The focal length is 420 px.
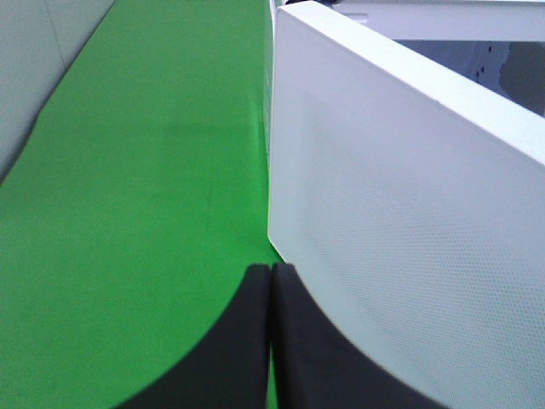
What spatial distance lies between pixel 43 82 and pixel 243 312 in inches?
30.89

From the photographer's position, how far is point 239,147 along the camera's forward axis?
59.0 centimetres

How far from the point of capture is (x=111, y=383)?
0.348 m

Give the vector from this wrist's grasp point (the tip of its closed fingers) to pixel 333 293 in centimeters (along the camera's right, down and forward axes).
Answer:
(4.8, 5.1, 20.1)

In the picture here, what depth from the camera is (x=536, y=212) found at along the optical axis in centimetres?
15.9

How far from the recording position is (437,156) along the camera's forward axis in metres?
0.193

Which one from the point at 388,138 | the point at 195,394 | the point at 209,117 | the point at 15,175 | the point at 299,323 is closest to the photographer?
the point at 195,394

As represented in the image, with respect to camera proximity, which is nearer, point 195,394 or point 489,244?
point 195,394

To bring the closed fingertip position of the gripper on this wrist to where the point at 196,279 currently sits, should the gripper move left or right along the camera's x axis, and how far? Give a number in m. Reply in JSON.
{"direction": "left", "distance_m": 0.075}

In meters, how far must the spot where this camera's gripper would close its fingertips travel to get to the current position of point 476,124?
0.111

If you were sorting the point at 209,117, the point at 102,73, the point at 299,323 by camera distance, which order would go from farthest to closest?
the point at 102,73 > the point at 209,117 > the point at 299,323

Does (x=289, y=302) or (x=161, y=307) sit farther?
(x=161, y=307)

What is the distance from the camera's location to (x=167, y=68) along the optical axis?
0.786 metres

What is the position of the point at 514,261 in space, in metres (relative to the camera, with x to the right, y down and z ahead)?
(0.099, 0.031, 0.173)

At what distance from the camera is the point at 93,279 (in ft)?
1.410

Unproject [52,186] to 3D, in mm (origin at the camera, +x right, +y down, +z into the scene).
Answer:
(-280, 0, 544)

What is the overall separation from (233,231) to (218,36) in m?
0.561

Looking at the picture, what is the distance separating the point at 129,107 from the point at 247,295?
649mm

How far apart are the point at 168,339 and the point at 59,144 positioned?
37.7cm

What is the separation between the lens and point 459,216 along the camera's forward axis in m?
0.191

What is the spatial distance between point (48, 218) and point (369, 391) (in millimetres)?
518

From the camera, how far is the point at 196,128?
0.632m

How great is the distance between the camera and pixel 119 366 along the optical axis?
1.177 ft

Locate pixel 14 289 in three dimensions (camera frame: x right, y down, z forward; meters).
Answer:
(-0.256, 0.103, 0.424)

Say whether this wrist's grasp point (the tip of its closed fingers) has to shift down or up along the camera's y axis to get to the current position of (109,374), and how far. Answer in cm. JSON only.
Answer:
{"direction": "down", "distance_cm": 12.6}

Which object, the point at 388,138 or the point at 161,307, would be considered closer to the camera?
the point at 388,138

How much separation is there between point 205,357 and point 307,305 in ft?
0.091
